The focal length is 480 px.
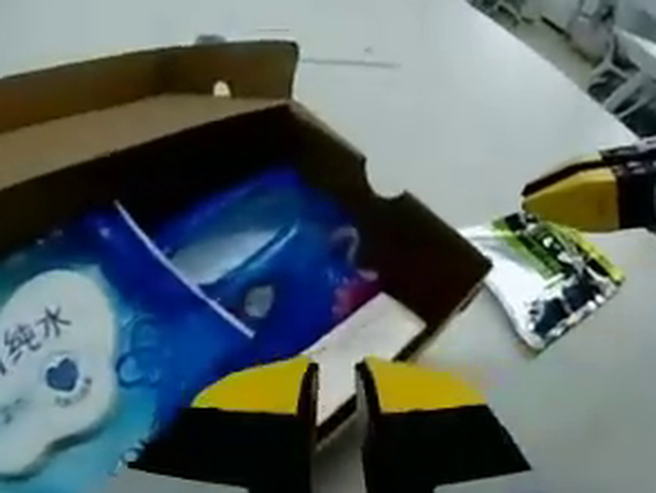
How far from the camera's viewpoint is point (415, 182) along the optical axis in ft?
1.35

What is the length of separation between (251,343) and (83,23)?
0.43 m

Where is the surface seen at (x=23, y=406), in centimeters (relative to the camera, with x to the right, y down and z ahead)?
(-12.3, 7.2, 15.8)

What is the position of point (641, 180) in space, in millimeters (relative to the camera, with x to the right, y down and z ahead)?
(142, -24, 180)

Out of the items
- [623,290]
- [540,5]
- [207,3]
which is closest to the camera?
[623,290]

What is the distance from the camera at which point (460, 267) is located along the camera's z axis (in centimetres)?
23.6

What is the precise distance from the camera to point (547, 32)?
166.44 inches

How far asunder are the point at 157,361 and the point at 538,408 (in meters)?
0.23

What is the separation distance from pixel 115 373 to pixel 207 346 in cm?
4.1

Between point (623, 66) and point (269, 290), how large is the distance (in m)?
2.45

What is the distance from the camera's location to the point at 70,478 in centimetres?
15.5

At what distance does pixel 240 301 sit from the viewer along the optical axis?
21.2 cm

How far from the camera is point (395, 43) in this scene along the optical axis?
2.062 ft

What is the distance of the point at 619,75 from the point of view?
76.96 inches

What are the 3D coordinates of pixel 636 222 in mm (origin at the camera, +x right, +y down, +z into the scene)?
(143, -4, 187)

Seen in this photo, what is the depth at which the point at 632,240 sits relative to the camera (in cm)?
45.4

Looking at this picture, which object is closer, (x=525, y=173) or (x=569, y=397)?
(x=569, y=397)

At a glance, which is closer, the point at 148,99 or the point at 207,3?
the point at 148,99

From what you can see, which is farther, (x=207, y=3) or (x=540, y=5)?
(x=540, y=5)

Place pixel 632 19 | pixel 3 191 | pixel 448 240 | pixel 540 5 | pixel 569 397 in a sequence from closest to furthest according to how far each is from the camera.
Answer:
1. pixel 3 191
2. pixel 448 240
3. pixel 569 397
4. pixel 632 19
5. pixel 540 5

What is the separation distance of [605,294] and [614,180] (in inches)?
9.19

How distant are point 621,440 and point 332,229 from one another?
25.7cm

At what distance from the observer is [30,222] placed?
186mm
